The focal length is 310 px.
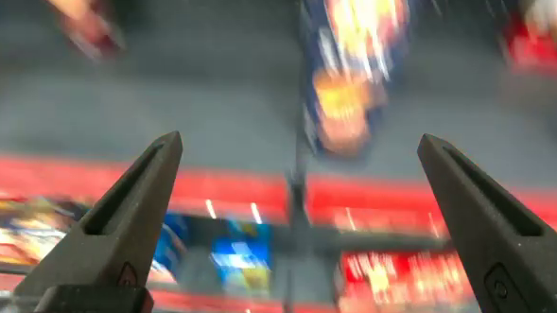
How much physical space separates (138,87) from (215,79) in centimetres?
10.2

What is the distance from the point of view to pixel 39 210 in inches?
23.12

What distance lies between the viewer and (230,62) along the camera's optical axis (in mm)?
459

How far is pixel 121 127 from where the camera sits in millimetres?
365

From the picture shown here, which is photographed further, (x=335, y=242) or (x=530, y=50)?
(x=335, y=242)

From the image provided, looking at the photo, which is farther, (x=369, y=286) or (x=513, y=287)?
(x=369, y=286)

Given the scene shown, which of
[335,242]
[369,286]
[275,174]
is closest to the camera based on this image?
[275,174]

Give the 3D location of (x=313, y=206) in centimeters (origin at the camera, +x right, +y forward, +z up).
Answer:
(3.8, 34.5, -5.5)

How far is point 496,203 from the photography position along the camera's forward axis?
0.284ft

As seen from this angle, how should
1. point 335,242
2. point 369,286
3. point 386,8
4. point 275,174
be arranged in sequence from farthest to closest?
point 335,242
point 369,286
point 275,174
point 386,8

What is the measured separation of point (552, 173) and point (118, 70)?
1.811 ft

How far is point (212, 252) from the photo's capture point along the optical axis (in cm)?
69.5

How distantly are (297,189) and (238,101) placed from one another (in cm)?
14.4

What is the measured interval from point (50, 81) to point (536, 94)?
65.9cm

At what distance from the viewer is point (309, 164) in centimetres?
33.8

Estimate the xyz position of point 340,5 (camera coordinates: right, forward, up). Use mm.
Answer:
(48, 235, 116)

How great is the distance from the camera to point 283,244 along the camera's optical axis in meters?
0.728

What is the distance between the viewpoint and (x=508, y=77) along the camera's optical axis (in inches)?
17.36

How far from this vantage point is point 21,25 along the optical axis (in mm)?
516

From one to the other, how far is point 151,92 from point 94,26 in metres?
0.143

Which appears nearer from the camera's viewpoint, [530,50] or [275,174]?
[275,174]

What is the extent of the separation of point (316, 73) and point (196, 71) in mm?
230

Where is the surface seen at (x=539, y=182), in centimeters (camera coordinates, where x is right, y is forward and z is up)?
(27.6, 32.6, -2.8)
